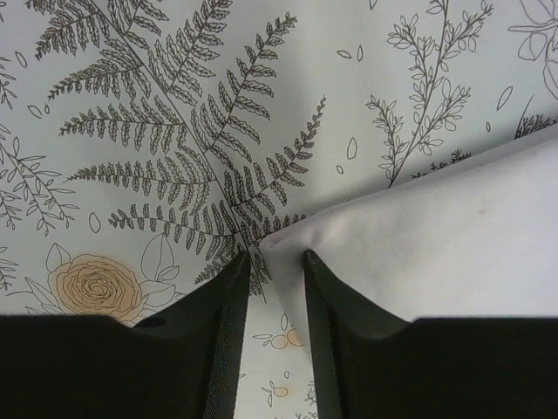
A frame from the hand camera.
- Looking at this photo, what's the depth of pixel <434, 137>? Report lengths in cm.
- around 13.2 centimeters
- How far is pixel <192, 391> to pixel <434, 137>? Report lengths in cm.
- around 12.1 centimeters
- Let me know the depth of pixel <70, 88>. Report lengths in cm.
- around 11.8 centimeters
